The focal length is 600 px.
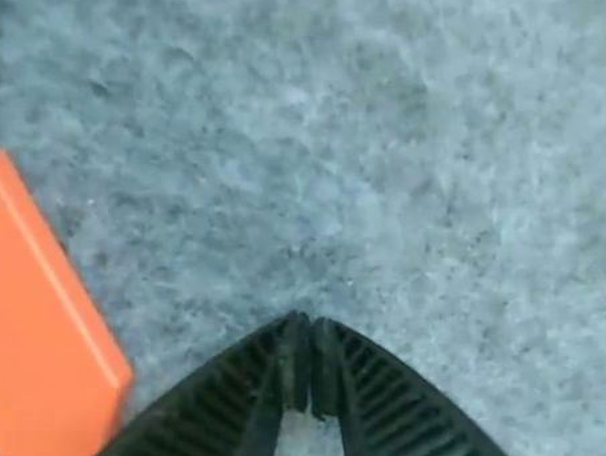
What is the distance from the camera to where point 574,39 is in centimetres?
13.1

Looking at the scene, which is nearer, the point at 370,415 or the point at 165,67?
the point at 370,415

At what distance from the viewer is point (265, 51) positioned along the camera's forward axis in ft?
0.44

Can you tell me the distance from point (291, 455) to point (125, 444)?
0.07 m

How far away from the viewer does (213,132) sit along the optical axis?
136mm

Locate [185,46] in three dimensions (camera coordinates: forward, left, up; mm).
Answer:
(134, 26, 40)

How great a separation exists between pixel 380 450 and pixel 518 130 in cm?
8.0

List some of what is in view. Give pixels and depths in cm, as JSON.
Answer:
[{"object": "tabletop", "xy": [505, 98], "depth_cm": 13.3}]

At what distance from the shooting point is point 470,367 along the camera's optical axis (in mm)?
140

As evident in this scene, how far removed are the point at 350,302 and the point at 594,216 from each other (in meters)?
0.06

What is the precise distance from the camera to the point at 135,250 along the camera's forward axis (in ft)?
0.45

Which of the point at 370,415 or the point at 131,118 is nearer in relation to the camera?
the point at 370,415

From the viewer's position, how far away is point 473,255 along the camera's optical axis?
0.449ft

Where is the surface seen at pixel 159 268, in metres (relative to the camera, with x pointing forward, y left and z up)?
(0.139, 0.032, -0.009)

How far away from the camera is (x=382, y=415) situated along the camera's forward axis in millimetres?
94

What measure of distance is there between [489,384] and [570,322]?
2.4cm

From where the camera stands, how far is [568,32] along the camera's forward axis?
0.13m

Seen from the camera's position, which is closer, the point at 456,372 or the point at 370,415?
the point at 370,415
